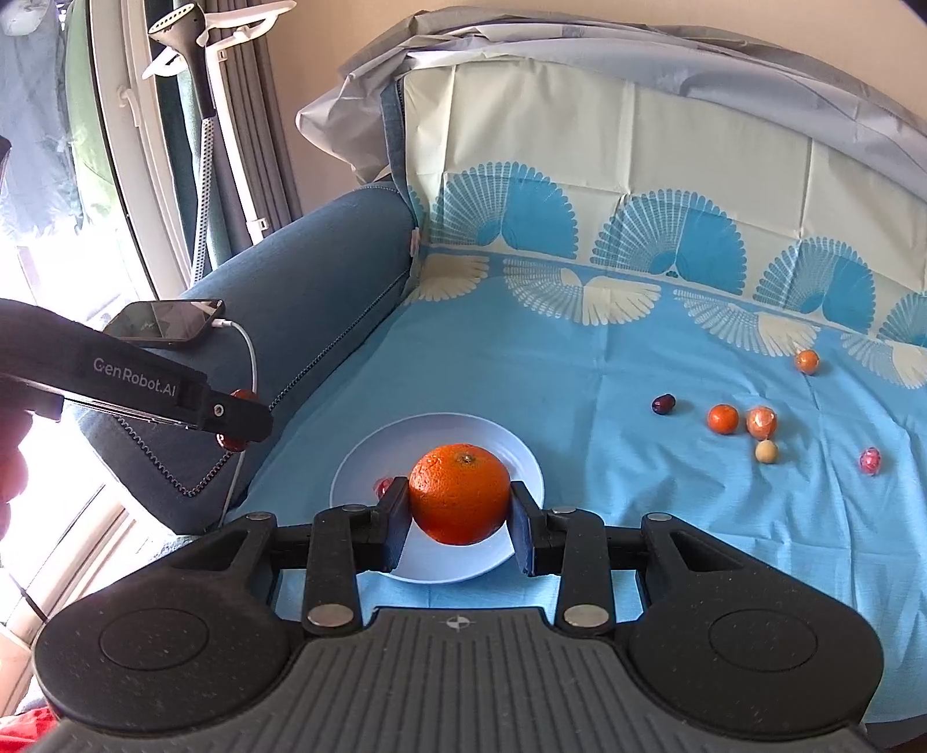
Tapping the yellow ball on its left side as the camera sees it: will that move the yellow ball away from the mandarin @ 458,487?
yes

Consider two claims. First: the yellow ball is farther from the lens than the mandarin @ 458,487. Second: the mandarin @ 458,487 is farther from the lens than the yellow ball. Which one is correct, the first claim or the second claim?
the first claim

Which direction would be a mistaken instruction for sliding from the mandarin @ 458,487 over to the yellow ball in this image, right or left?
left

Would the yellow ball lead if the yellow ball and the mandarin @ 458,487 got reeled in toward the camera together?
no

